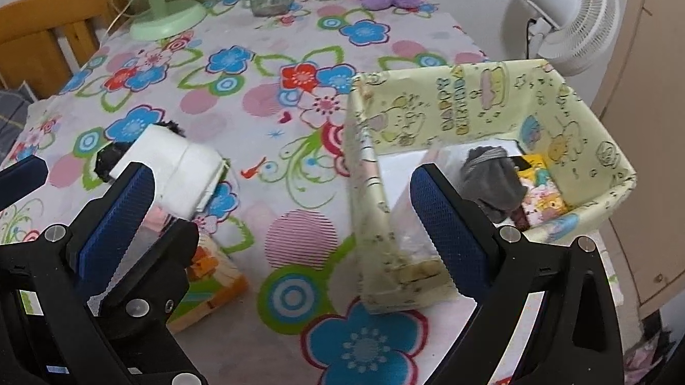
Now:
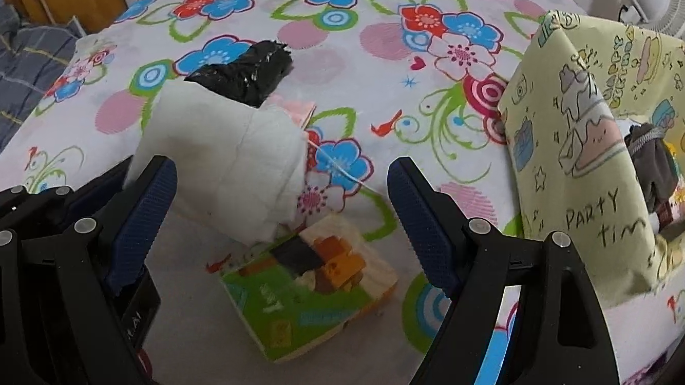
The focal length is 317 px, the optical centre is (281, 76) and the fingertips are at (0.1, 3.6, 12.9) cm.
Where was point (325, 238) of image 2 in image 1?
[197, 247]
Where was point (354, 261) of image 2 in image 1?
[211, 262]
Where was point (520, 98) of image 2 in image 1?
[347, 142]
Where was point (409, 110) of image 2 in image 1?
[271, 156]
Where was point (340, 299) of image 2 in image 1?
[201, 285]
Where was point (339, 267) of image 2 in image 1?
[201, 265]
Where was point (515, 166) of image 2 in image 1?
[350, 193]
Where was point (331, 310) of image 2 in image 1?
[196, 293]
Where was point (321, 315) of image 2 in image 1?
[190, 296]
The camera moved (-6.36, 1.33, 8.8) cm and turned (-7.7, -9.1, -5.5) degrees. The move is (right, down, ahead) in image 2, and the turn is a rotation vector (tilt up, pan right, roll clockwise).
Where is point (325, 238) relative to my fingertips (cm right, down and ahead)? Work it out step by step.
Same point in image 1: (197, 247)
Lens distortion: too large to triangulate
Depth ≈ 14.3 cm
Right of the camera ≈ 2.2 cm
Down from the camera ≈ 8.1 cm
Offset = (right, down, depth) - fingertips = (2.2, 8.1, 14.3) - (0.1, 3.6, 12.9) = (2.1, 4.5, 1.4) cm
Would the fingertips close on that exact spot? no
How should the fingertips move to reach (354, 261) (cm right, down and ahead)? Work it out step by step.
Same point in image 1: (211, 262)
Lens distortion: too large to triangulate
Depth ≈ 12.9 cm
Right of the camera ≈ 3.5 cm
Down from the camera ≈ 8.8 cm
Offset = (right, down, depth) - fingertips = (3.5, 8.8, 12.9) - (0.1, 3.6, 12.9) = (3.4, 5.2, 0.0) cm
Would the fingertips close on that exact spot? no
